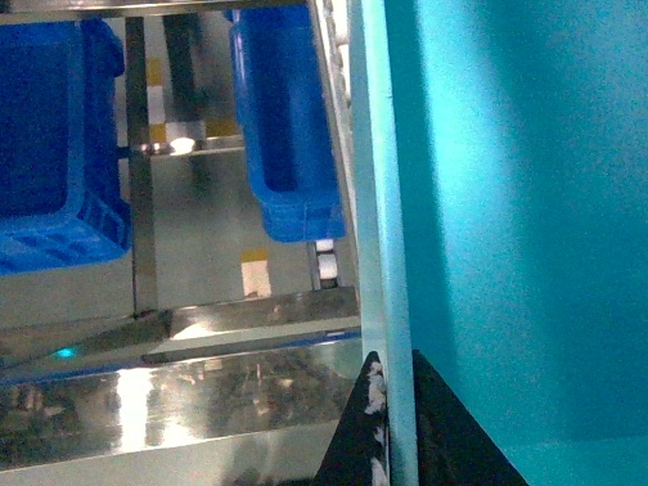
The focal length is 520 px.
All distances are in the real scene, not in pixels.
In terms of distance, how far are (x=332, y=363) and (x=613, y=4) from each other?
18.5 centimetres

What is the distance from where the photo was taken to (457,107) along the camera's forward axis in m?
0.185

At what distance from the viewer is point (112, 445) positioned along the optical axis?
0.223 meters

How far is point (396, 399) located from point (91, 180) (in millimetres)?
506

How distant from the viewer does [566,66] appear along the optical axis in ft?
0.629

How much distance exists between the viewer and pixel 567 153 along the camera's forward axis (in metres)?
0.188

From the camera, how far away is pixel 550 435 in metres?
0.171

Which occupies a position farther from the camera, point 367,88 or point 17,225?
point 17,225

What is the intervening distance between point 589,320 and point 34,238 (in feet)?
1.656

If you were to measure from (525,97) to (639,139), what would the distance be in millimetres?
48

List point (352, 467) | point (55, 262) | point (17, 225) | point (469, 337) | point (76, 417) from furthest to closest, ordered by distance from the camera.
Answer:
point (55, 262) → point (17, 225) → point (76, 417) → point (469, 337) → point (352, 467)

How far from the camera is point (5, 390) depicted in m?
0.224

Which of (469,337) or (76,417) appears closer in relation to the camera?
(469,337)

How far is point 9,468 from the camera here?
0.234m

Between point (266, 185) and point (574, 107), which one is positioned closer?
point (574, 107)

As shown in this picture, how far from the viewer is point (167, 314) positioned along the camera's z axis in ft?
2.085

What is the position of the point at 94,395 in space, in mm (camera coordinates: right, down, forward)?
(-99, 66, 225)

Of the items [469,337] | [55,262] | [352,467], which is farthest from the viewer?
[55,262]

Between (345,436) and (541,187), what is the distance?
14.4cm

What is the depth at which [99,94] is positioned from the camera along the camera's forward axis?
568 millimetres

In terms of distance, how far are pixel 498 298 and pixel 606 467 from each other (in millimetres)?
64

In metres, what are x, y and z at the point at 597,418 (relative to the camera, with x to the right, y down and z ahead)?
(0.094, 0.061, 0.174)

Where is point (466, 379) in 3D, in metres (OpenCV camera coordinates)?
(0.048, 0.046, 0.173)
